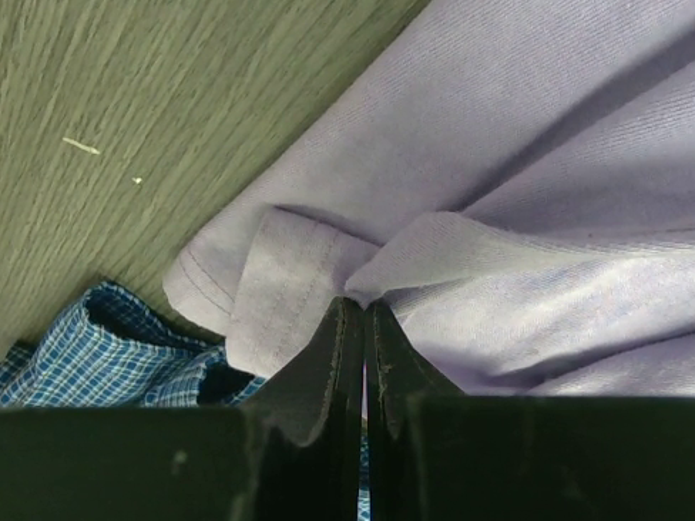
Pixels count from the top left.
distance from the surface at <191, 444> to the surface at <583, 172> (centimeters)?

11.0

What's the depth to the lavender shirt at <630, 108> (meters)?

0.108

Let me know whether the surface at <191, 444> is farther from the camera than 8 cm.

no

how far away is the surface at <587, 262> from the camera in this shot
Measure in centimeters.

13.8

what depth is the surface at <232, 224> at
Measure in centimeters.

16.5

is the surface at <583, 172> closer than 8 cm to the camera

no

